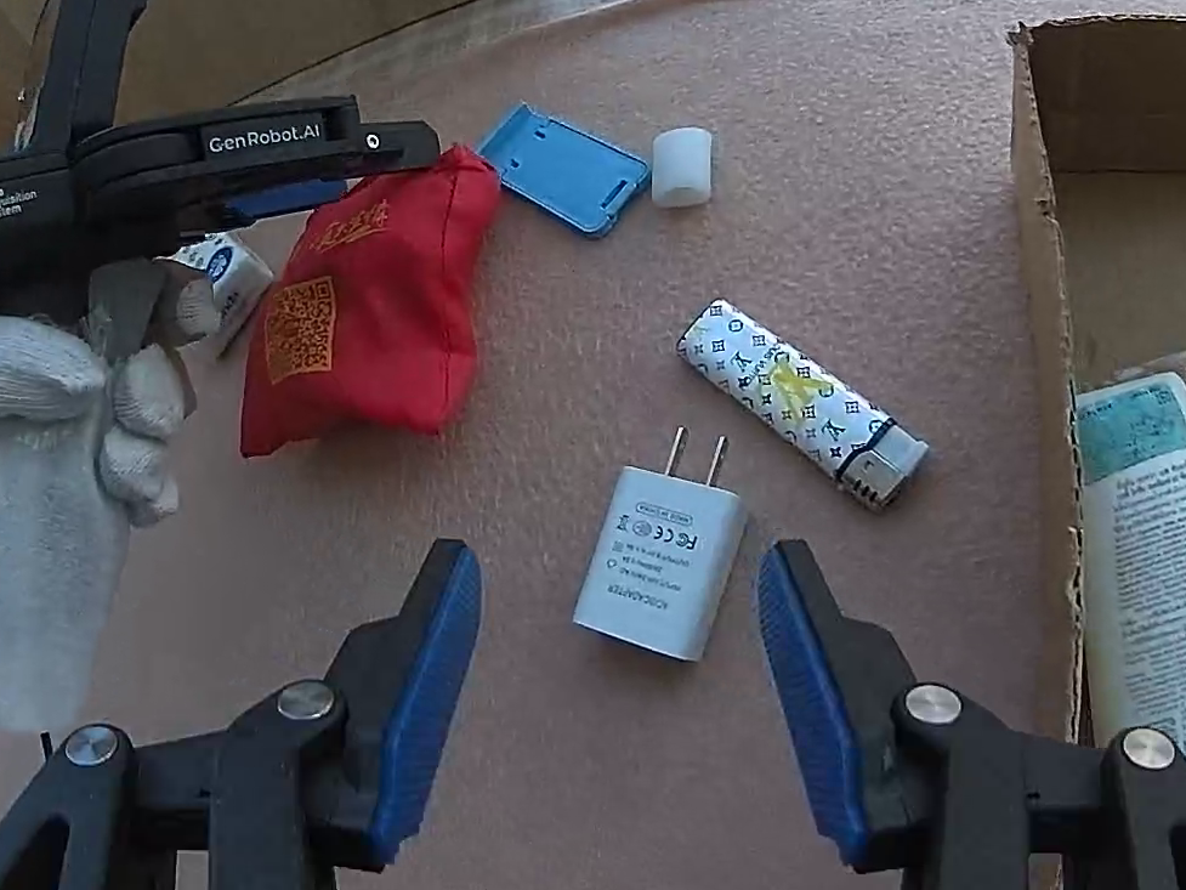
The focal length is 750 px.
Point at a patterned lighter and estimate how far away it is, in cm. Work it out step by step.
Location: (796, 406)
Opposite edges: (776, 433), (825, 370)
Span in pixels = sqrt((825 - 776)^2 + (433 - 370)^2) = 80 px
Physical span ≈ 2.3 cm
Depth = focal length * physical span / span in pixels = 750 * 2.3 / 80 = 21.6 cm
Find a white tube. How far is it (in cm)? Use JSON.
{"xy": [1173, 570], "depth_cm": 13.2}
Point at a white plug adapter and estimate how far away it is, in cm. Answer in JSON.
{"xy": [663, 570], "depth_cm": 19.2}
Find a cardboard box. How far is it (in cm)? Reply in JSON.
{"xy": [1039, 205], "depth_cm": 14.9}
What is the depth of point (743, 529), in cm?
20.5
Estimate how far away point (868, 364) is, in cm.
21.6
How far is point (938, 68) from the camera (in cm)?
24.8
